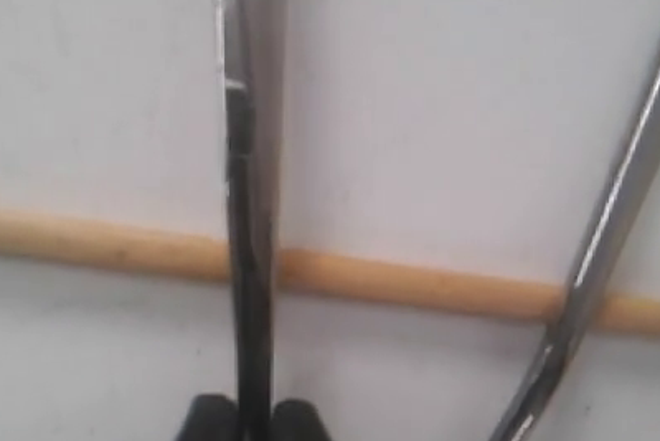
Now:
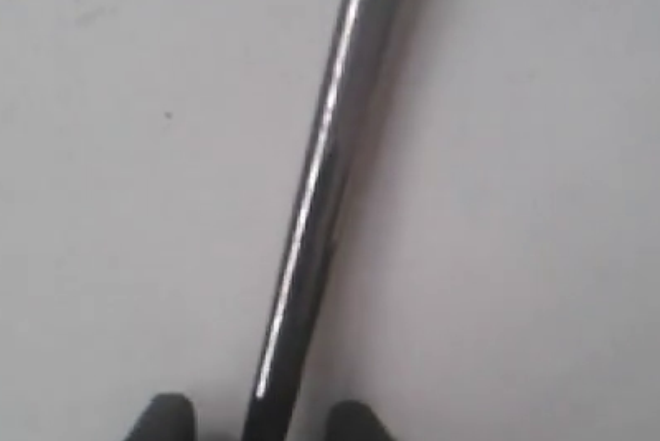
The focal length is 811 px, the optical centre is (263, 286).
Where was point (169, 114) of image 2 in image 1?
out of view
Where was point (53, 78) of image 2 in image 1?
out of view
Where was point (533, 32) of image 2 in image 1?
out of view
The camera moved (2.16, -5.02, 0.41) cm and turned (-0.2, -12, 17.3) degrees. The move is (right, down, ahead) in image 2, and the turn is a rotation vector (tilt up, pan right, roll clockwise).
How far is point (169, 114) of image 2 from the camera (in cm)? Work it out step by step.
In image 1: out of view, so can't triangulate
Depth ≈ 12.1 cm
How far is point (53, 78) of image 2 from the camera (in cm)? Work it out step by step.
In image 1: out of view, so can't triangulate
Depth ≈ 12.1 cm
